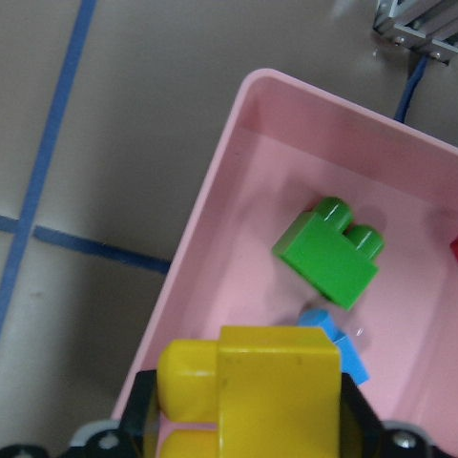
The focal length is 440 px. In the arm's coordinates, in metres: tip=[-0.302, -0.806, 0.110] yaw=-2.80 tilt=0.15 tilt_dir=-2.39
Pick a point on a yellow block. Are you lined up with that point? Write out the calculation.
Yellow block: at (261, 395)
Spot straight below the gripper: (248, 388)
Error right in the picture ≈ 0.000 m
Error up in the picture ≈ 0.008 m
Picture right, in the arm's axes = (cos(yaw), sin(yaw)) = (cos(-2.80), sin(-2.80)) = (-0.942, -0.335)
Picture up, in the arm's axes = (-sin(yaw), cos(yaw)) = (0.335, -0.942)
Move = error right · picture right + error up · picture up = 0.000 · (-0.942, -0.335) + 0.008 · (0.335, -0.942) = (0.003, -0.008) m
New position = tip + move = (-0.302, -0.806) + (0.003, -0.008) = (-0.299, -0.814) m
Length of the move = √(0.003² + (-0.008)²) = 0.009 m
Lined up (within 0.02 m)? 0.009 < 0.02, so yes
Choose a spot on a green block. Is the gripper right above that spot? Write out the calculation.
Green block: at (331, 256)
Spot straight below the gripper: (248, 388)
Error right in the picture ≈ 0.078 m
Error up in the picture ≈ 0.036 m
Picture right, in the arm's axes = (cos(yaw), sin(yaw)) = (cos(-2.80), sin(-2.80)) = (-0.942, -0.335)
Picture up, in the arm's axes = (-sin(yaw), cos(yaw)) = (0.335, -0.942)
Move = error right · picture right + error up · picture up = 0.078 · (-0.942, -0.335) + 0.036 · (0.335, -0.942) = (-0.061, -0.060) m
New position = tip + move = (-0.302, -0.806) + (-0.061, -0.060) = (-0.363, -0.866) m
Length of the move = √((-0.061)² + (-0.060)²) = 0.086 m
Lined up (within 0.02 m)? 0.086 ≥ 0.02, so no
